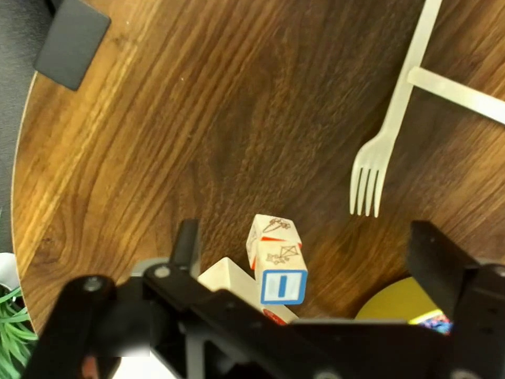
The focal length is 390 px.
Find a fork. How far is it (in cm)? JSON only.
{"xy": [379, 152], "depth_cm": 27.0}
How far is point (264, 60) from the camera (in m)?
0.238
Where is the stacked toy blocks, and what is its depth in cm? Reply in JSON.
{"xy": [281, 269], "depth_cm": 24.1}
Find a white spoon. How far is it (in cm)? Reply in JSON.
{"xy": [479, 102], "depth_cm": 25.0}
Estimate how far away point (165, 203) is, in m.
0.280
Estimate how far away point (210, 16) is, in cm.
22.4
